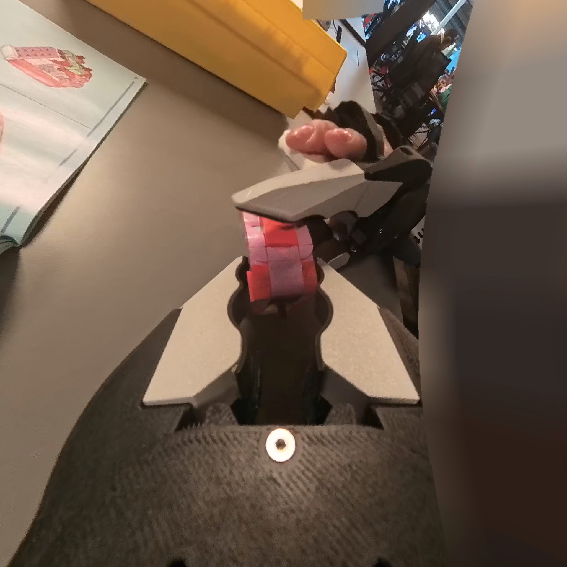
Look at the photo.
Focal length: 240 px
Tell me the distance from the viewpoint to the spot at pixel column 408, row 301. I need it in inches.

about 15.4 inches

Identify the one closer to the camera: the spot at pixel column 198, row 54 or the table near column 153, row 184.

the table near column 153, row 184

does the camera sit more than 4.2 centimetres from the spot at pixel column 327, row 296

yes

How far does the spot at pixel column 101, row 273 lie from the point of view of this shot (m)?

about 0.132 metres

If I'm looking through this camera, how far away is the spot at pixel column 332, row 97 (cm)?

about 51.9 centimetres

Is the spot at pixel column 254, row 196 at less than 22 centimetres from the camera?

yes

